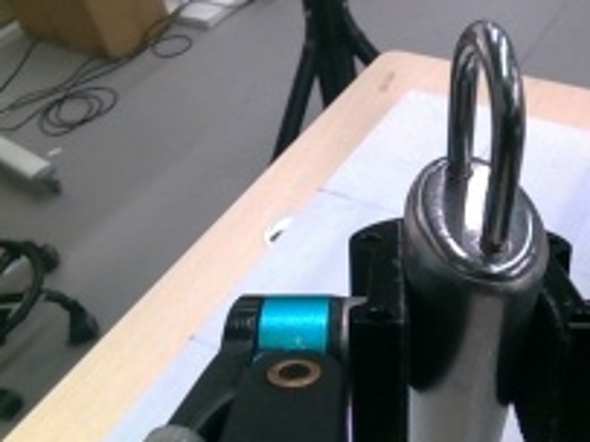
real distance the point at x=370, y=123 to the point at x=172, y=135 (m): 1.3
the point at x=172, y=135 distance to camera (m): 1.9
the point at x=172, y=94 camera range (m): 2.1
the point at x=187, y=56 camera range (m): 2.3
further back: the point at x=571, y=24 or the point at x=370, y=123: point at x=571, y=24
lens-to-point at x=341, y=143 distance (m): 0.7
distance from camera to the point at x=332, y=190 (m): 0.7
